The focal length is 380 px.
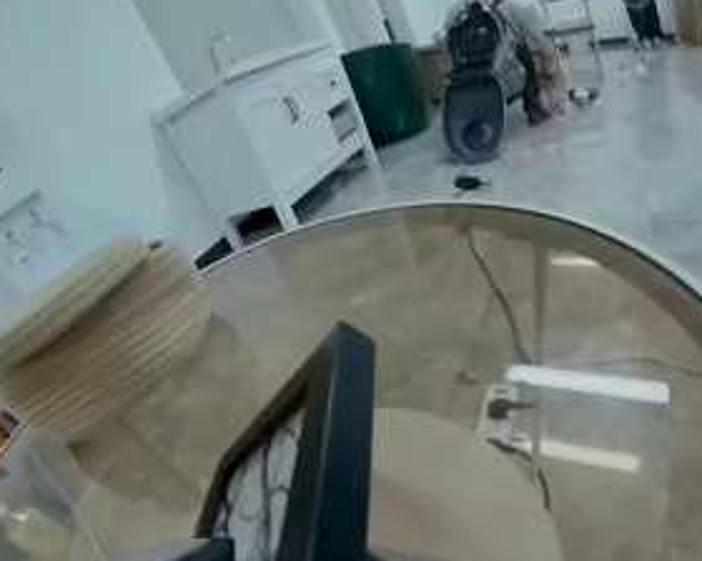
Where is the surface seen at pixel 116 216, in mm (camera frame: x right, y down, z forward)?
(-1014, -320, 1496)

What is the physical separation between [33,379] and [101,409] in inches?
2.22

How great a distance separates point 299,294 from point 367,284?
82 mm

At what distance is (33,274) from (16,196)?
0.867 ft

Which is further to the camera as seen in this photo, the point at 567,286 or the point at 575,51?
the point at 575,51

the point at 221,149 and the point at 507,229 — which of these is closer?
the point at 507,229

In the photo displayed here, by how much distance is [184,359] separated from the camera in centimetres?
29.8

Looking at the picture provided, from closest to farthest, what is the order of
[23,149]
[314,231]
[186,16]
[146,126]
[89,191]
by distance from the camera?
1. [314,231]
2. [23,149]
3. [89,191]
4. [146,126]
5. [186,16]

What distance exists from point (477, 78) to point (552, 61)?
0.699 m

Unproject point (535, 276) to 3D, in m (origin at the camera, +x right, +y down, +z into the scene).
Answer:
(0.161, -0.007, 0.329)

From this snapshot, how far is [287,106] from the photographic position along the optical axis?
1.746m

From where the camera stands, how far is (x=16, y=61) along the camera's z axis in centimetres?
111.9

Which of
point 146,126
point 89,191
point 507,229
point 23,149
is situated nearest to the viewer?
point 507,229

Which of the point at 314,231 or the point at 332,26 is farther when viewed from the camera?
the point at 332,26

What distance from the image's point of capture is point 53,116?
1.265m

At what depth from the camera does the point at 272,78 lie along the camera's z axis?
166.8cm

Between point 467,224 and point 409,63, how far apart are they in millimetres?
2531

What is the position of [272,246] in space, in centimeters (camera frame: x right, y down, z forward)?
(-9.6, -4.3, 46.5)

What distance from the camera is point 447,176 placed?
1827 mm

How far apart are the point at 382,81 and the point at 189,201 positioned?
150.8 cm

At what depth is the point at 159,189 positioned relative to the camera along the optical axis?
5.512 ft

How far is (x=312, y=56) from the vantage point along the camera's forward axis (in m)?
1.923

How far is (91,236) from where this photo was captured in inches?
54.98
